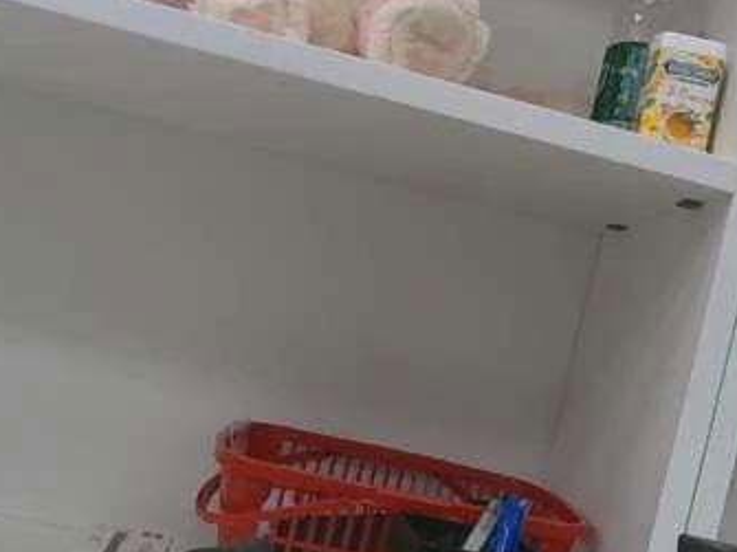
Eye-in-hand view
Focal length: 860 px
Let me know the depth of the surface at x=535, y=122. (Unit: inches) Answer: roughly 18.4in
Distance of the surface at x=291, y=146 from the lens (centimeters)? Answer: roughly 65.6cm
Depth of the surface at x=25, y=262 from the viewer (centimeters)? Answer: roughly 68.6cm
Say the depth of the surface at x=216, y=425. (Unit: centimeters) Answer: roughly 68.5cm
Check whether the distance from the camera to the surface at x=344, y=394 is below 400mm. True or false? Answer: false
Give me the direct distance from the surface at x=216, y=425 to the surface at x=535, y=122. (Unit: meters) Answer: roughly 0.363m
